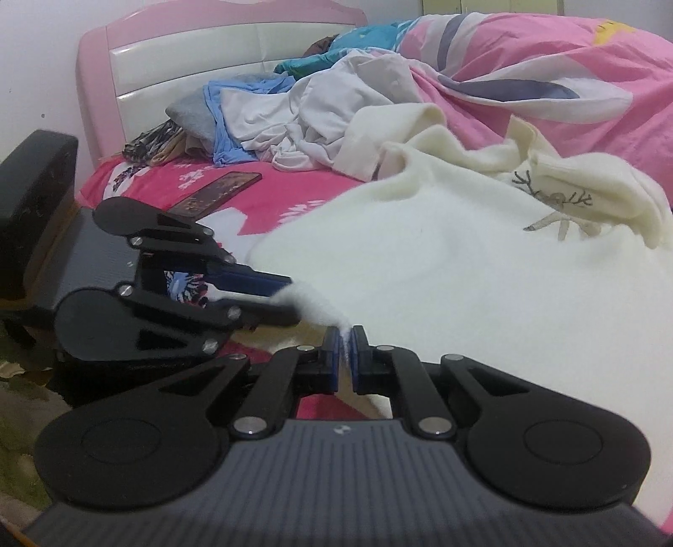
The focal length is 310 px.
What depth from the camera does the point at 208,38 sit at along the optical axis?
960 millimetres

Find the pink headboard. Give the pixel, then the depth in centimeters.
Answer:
(177, 55), 90.6 centimeters

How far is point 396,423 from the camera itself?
6.0 centimetres

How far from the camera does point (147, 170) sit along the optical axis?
2.045 ft

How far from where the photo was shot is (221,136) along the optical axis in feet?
1.970

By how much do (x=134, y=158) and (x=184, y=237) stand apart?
0.700 m

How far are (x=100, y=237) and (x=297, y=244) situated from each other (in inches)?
6.89

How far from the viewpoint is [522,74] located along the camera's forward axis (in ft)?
1.194

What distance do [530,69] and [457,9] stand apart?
1.997 m

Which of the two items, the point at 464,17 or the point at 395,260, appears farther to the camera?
the point at 464,17

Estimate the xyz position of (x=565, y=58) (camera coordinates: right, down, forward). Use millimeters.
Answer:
(344, -322, 313)

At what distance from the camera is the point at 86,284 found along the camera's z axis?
5.19 inches

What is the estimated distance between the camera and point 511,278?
24.3 centimetres

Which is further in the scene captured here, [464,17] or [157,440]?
[464,17]

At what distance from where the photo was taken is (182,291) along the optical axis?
0.285 metres

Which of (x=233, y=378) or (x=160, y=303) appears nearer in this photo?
(x=233, y=378)

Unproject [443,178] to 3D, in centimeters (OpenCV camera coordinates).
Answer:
(12.6, -11.0, 37.3)

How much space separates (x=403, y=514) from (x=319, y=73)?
0.703 meters
